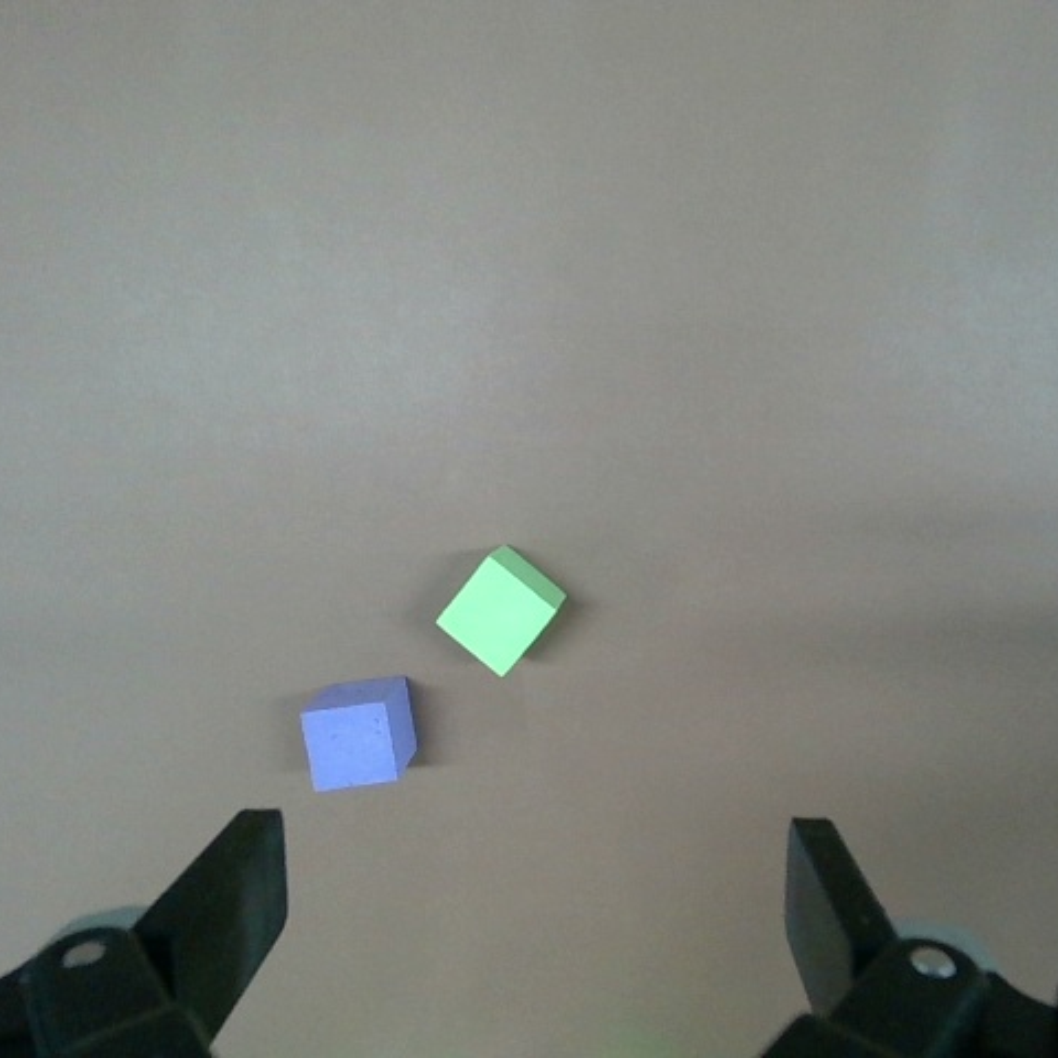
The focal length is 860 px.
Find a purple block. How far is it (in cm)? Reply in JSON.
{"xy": [360, 739], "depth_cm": 60.0}
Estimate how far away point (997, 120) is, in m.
0.578
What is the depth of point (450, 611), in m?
0.583
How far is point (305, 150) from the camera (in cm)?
59.8
